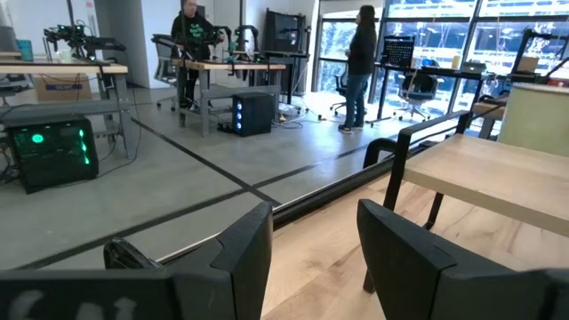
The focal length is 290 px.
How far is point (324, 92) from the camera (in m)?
5.29
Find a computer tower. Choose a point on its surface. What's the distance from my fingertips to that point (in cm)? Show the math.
Where the fingertips would meet: at (314, 213), depth ≈ 11.0 cm
Computer tower: at (253, 105), depth ≈ 336.1 cm
Ahead = object depth - fingertip depth = 336.1 - 11.0 = 325.1 cm
Right of the fingertips ≈ -40.1 cm
Down from the fingertips ≈ -68.9 cm
Straight-line distance = sqrt(ahead^2 + right^2 + down^2) = sqrt(325.1^2 + (-40.1)^2 + (-68.9)^2) = 334.7 cm
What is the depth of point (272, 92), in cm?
356.3
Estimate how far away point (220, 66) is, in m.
3.06
